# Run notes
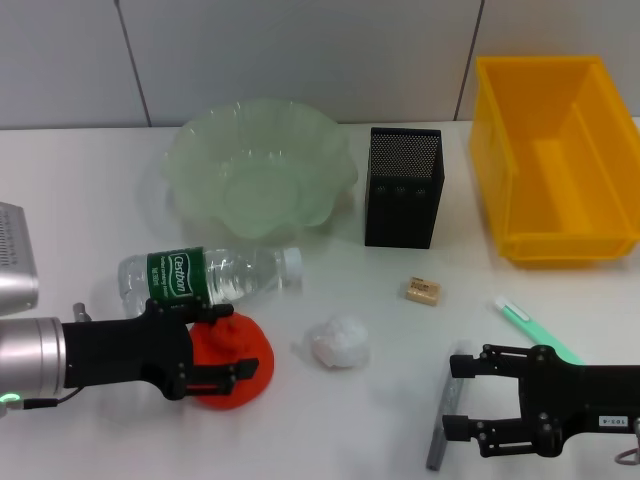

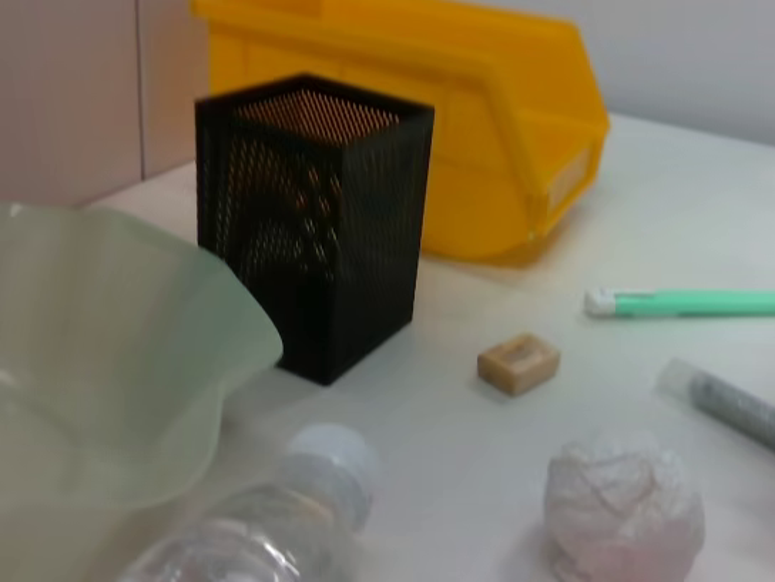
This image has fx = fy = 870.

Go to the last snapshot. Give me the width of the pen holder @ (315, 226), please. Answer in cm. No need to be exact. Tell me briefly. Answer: About 10 centimeters, judging by the image.
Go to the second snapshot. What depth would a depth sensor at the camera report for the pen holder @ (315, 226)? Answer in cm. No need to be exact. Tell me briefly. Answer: Its depth is about 34 centimeters.
